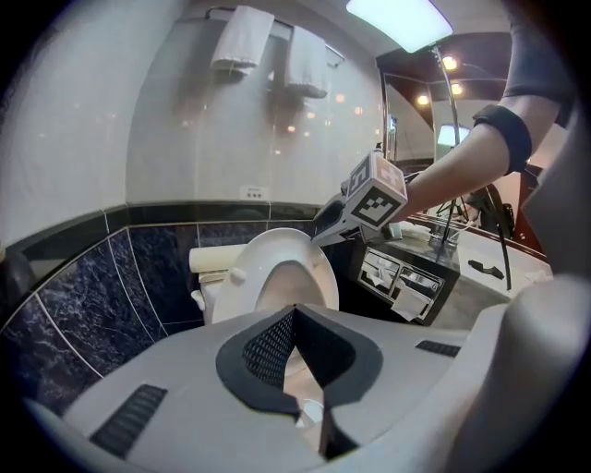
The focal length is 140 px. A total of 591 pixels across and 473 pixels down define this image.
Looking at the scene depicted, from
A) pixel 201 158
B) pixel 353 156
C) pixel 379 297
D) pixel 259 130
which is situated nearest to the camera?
pixel 201 158

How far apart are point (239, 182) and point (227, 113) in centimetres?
22.2

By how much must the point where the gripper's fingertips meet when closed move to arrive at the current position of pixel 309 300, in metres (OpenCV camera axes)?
(0.039, 0.119, 0.234)

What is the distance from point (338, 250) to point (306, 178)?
0.38 m

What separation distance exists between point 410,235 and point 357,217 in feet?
2.14

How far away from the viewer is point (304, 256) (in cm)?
33.5

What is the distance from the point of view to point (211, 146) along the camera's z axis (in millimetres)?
333

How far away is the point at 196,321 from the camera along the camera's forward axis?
1.500 ft

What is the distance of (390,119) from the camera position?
65.1 centimetres

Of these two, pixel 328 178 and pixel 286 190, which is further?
pixel 328 178

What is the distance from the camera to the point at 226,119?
12.76 inches

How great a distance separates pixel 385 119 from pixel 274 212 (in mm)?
953

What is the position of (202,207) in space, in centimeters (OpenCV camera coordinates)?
(-26.5, -8.2, 37.2)

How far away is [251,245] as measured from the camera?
288mm

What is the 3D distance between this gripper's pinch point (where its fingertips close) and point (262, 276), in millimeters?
182

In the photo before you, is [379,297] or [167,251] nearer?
[167,251]

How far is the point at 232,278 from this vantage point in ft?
0.88

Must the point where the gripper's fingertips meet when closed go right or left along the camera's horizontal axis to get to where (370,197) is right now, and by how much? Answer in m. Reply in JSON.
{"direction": "right", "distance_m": 0.092}

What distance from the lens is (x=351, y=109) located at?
517mm

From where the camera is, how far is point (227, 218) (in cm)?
42.0

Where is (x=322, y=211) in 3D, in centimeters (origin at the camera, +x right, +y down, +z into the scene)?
(7.2, -5.5, 31.6)

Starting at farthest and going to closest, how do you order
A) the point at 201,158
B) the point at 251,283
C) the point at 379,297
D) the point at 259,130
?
the point at 379,297 → the point at 259,130 → the point at 201,158 → the point at 251,283

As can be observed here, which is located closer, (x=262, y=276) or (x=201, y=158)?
(x=262, y=276)

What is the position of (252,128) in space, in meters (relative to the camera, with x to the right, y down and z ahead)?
(-0.123, -0.333, 0.369)

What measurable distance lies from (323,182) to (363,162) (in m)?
0.40

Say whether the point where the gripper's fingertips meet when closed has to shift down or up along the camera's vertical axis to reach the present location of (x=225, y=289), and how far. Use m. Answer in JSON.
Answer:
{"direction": "down", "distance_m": 0.059}

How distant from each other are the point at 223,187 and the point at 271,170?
0.545 ft
